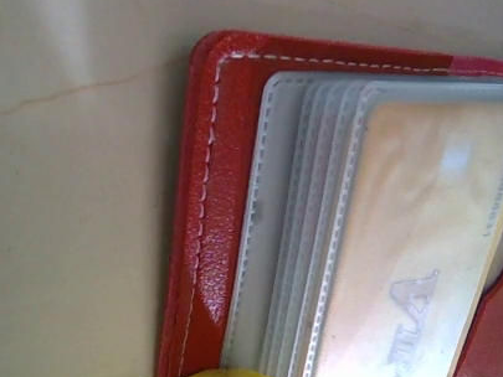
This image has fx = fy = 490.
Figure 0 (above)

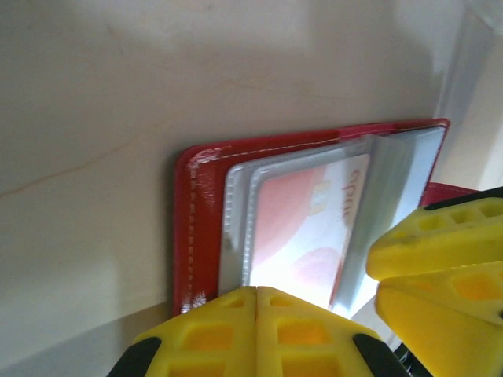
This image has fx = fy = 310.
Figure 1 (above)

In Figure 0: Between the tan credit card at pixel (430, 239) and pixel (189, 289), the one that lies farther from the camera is the tan credit card at pixel (430, 239).
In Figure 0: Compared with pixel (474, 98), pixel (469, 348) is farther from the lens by 5.6 cm.
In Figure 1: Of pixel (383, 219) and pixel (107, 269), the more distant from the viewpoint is pixel (383, 219).
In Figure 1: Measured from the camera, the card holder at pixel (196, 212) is 7.2 cm away.
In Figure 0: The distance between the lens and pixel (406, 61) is 9.0 cm.
